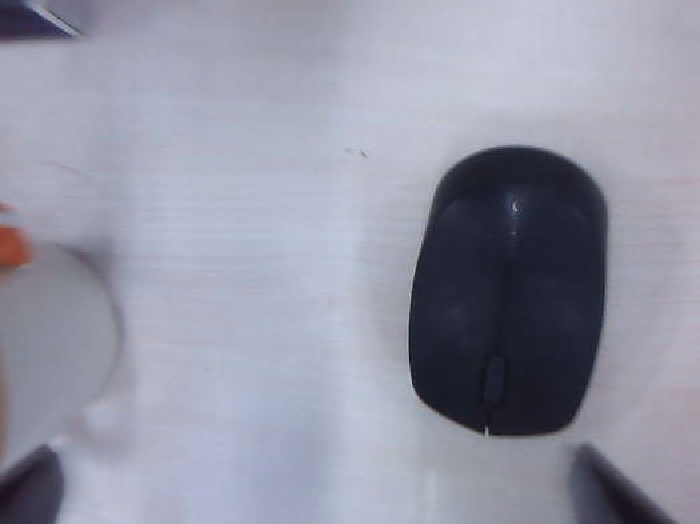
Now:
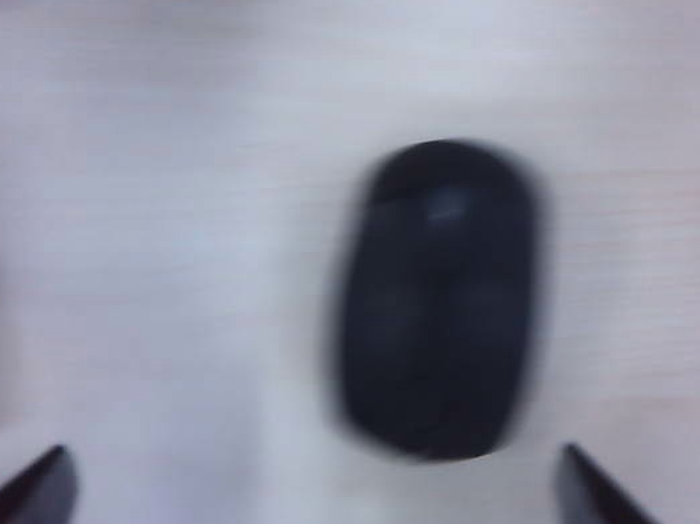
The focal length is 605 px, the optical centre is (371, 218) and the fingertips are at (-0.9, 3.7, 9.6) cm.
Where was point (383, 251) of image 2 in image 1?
[456, 242]
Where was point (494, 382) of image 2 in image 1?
[560, 364]
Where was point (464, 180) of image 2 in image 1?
[530, 180]
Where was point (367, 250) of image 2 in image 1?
[442, 241]
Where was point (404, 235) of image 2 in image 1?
[476, 228]
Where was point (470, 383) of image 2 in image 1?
[538, 364]
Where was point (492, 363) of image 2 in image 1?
[558, 347]
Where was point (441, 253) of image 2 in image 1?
[509, 246]
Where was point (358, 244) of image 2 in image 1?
[433, 239]
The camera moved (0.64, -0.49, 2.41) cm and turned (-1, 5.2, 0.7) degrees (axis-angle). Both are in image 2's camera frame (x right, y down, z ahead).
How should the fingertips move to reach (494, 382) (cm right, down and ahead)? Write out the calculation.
In image 1: (560, 364)
Lens distortion: small
With the camera's turn undone = (560, 364) rotated by (1, -5.2, -0.7) degrees = (502, 348)
Shift in y = 348 - 382 = -34 px
Pixels from centre = 348 - 218 = 130 px
Depth = (focal length * move down - pixels from centre * move ahead) / shift = (605 * (-0.49) - 130 * 2.41) / (-34) = (-296.45 - 313.3) / (-34) = -609.75 / (-34) = 17.9 cm
Right of the camera = (x - centre x) * depth / focal length = (494 - 371) * 17.9 / 605 = 3.6 cm
Down from the camera = (y - centre y) * depth / focal length = (382 - 218) * 17.9 / 605 = 4.9 cm
Offset = (right, down, depth) - fingertips = (3.6, 4.9, 17.9) - (-0.9, 3.7, 9.6) = (4.5, 1.2, 8.3) cm
Is that point where the fingertips would close? no
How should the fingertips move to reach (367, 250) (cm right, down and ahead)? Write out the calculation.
In image 1: (442, 241)
Lens distortion: small
With the camera's turn undone = (442, 241) rotated by (1, -5.2, -0.7) degrees = (387, 230)
Shift in x = 387 - 367 = 20 px
Pixels from centre = 387 - 371 = 16 px
Depth = (focal length * move right - pixels from centre * move ahead) / shift = (605 * 0.64 - 16 * 2.41) / 20 = (387.2 - 38.56) / 20 = 348.64 / 20 = 17.4 cm
Right of the camera = (x - centre x) * depth / focal length = (367 - 371) * 17.4 / 605 = -0.1 cm
Down from the camera = (y - centre y) * depth / focal length = (250 - 218) * 17.4 / 605 = 0.9 cm
Offset = (right, down, depth) - fingertips = (-0.1, 0.9, 17.4) - (-0.9, 3.7, 9.6) = (0.8, -2.8, 7.8) cm
Is that point where the fingertips would close? no
